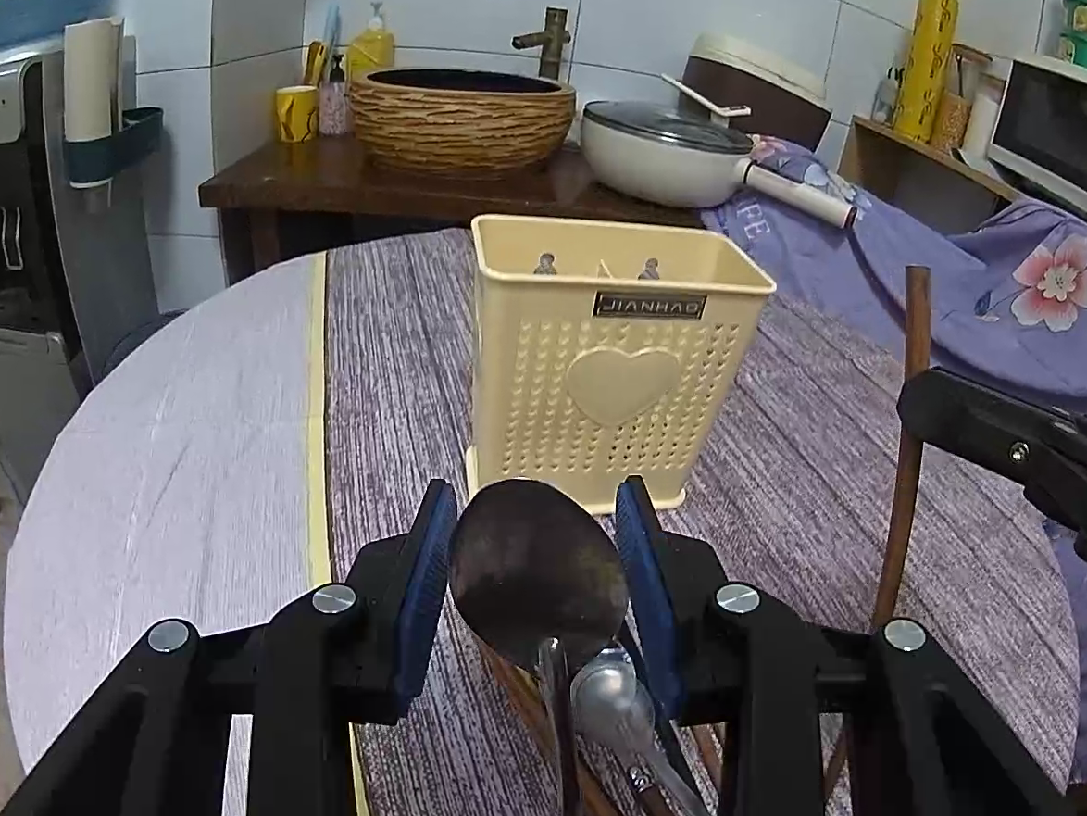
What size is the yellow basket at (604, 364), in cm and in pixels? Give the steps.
Actual size ≈ 16.6 cm
Edges: (603, 512), (626, 224)
Size in pixels = sqrt((626 - 603)^2 + (512 - 224)^2) = 289 px
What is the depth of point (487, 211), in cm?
79.3
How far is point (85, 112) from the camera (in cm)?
52.6
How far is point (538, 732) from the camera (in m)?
0.207
